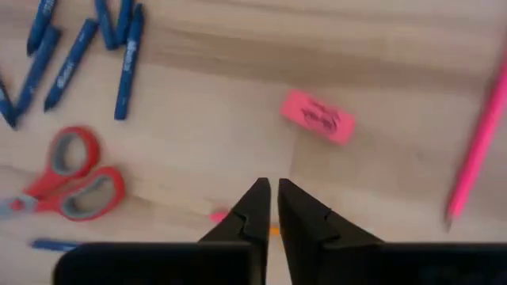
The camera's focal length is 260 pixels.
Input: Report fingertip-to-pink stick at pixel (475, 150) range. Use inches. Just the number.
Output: 5.8
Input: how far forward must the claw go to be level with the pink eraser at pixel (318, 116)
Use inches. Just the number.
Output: 3.1
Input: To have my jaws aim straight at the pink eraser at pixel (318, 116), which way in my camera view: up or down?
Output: up
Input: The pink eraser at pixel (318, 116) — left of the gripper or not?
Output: no
